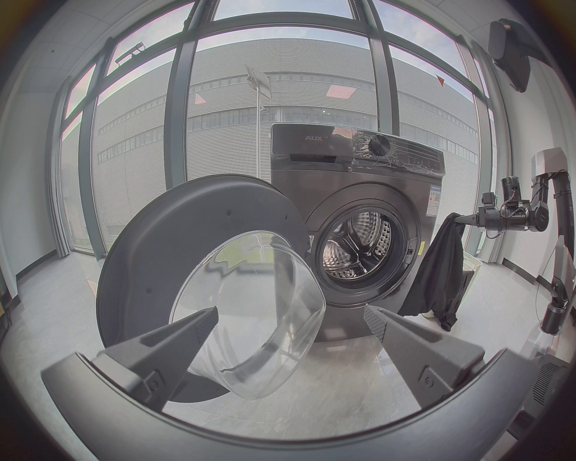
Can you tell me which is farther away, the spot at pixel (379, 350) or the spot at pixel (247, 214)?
the spot at pixel (379, 350)
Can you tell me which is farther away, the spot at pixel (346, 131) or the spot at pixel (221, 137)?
the spot at pixel (221, 137)
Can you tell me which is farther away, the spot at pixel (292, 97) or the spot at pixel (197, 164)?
the spot at pixel (197, 164)
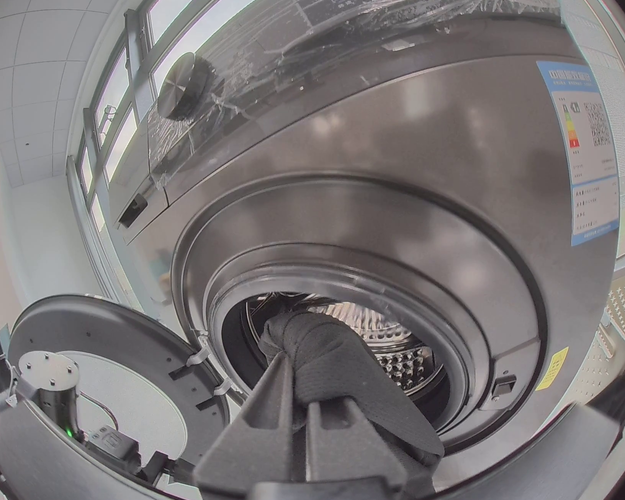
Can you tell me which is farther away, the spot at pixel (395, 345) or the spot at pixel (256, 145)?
the spot at pixel (395, 345)
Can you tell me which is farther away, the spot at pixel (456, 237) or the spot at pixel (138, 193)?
the spot at pixel (138, 193)
